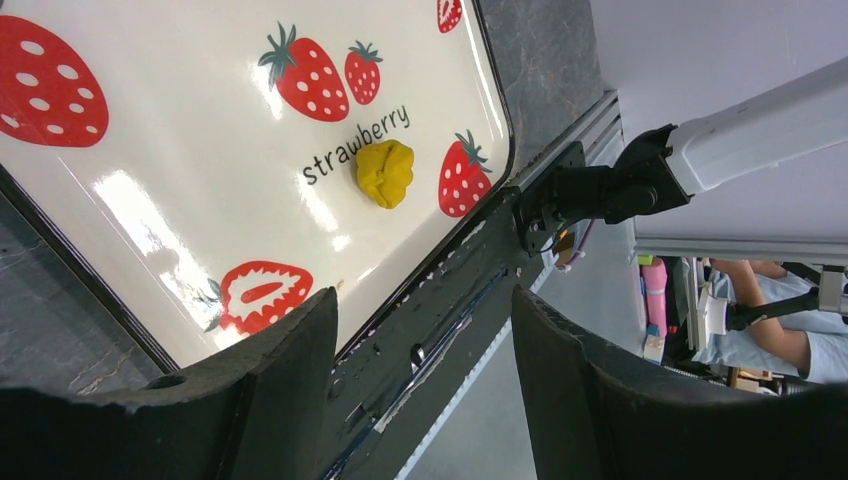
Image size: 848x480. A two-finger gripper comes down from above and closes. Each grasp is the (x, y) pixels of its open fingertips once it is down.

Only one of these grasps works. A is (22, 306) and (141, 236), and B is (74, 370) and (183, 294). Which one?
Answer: B

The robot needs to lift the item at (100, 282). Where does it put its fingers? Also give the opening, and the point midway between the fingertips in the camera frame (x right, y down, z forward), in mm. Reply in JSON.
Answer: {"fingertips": [[91, 344], [157, 299]], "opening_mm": 30, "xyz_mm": [-137, 35, 193]}

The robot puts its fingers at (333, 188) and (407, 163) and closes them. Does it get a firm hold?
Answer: Yes

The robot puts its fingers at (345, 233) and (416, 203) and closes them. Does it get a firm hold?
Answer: No

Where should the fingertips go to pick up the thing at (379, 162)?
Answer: [[363, 233], [385, 117]]

